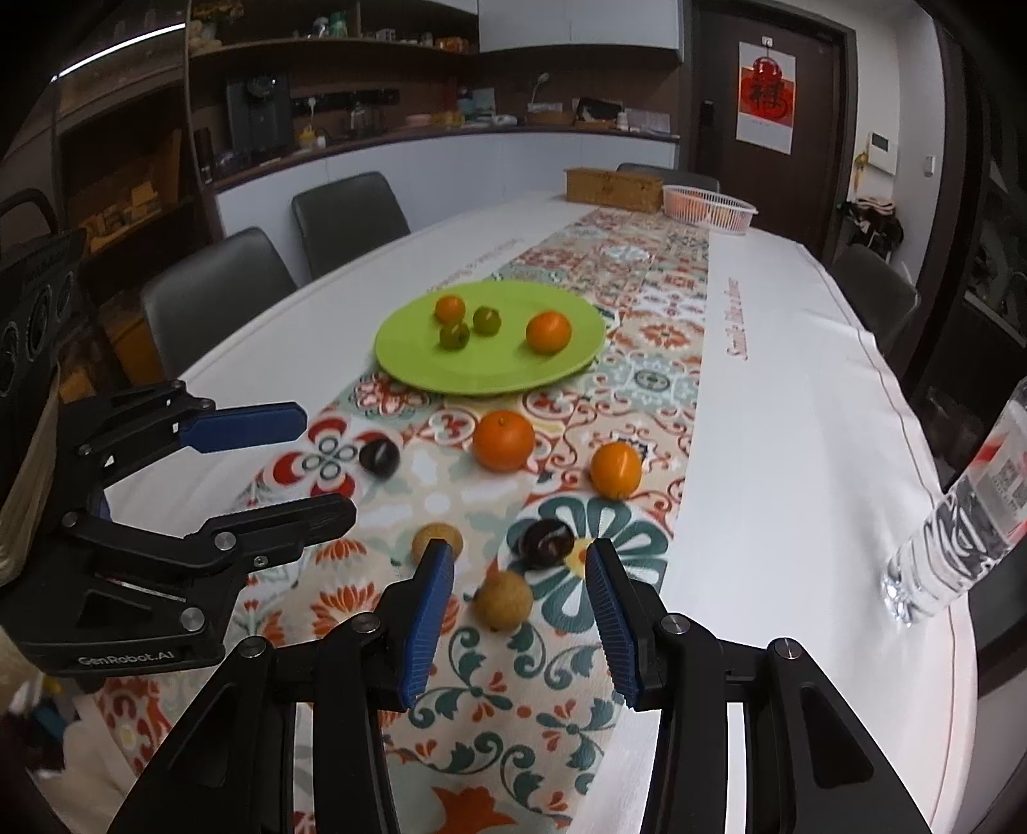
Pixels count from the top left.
- Could you tell me the width of the smaller orange fruit at (547, 334)? I need it in centimetres. Return JSON.
- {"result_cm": 4.0}
- How broad is the small orange fruit at (504, 435)? I need it in centimetres. Return JSON.
- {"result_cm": 3.9}
- The small orange fruit at (504, 435) or the wicker box at (636, 192): which one is farther away from the camera? Return JSON.
- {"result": "wicker box"}
